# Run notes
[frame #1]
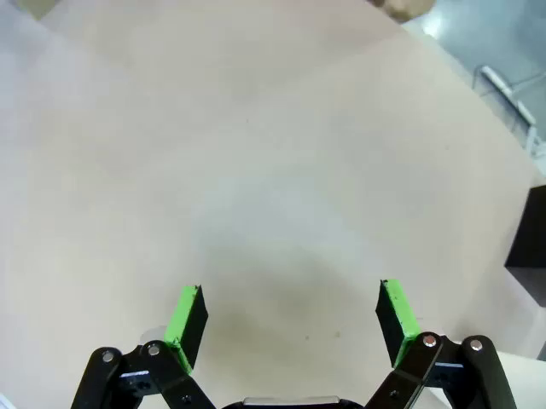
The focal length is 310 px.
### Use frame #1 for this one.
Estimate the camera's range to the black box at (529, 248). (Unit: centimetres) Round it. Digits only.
25

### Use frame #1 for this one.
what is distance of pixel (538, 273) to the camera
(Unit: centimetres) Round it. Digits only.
23

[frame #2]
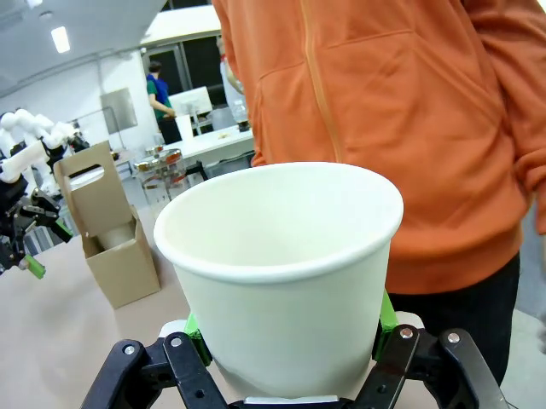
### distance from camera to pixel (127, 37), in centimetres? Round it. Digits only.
437

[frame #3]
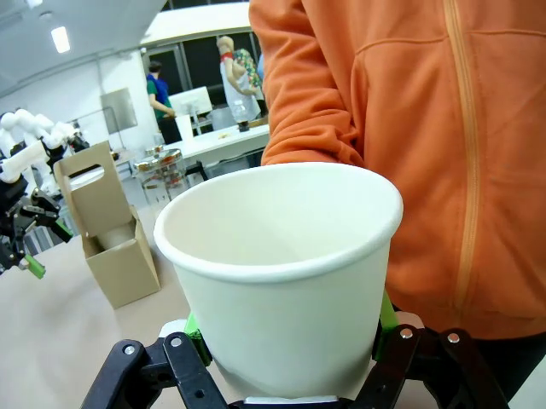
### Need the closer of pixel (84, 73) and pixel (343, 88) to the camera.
pixel (343, 88)

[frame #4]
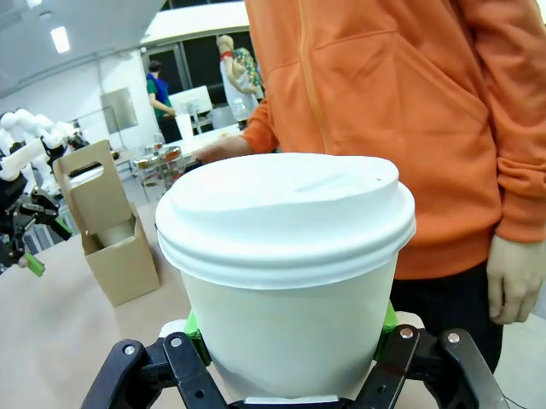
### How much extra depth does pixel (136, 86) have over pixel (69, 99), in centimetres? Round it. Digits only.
72

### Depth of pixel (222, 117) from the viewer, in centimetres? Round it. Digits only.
449

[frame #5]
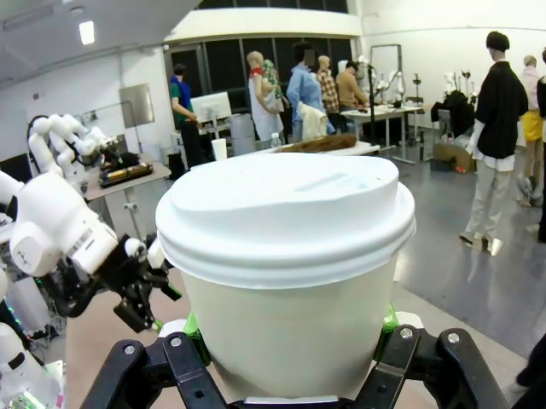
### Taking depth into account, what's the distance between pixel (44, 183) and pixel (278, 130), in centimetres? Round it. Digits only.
292

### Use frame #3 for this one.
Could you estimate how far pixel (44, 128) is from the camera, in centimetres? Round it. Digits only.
182

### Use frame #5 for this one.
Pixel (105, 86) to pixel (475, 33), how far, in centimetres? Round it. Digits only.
745

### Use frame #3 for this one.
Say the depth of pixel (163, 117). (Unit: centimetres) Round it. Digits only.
395

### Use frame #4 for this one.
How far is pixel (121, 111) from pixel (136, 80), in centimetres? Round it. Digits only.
70

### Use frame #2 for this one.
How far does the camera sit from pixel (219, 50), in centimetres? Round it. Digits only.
610

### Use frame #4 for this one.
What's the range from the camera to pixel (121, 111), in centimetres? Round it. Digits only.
542

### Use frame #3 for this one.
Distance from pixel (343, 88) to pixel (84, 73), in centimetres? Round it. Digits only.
637

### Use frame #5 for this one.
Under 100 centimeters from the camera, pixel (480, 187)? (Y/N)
N

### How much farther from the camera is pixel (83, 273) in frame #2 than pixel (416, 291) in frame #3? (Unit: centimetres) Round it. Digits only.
24

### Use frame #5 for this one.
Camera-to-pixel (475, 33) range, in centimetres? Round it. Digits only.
456

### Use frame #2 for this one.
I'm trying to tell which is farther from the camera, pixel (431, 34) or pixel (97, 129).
pixel (97, 129)

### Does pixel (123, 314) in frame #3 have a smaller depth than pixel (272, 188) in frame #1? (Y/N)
N

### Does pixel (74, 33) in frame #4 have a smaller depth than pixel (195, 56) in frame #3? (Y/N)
Y

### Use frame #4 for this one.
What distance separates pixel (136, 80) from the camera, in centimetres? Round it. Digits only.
544

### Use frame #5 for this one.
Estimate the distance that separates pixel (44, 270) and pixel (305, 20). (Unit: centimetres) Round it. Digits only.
784

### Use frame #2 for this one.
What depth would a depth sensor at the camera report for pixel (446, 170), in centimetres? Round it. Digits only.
24

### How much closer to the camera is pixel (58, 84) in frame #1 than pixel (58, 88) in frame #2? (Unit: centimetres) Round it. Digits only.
433

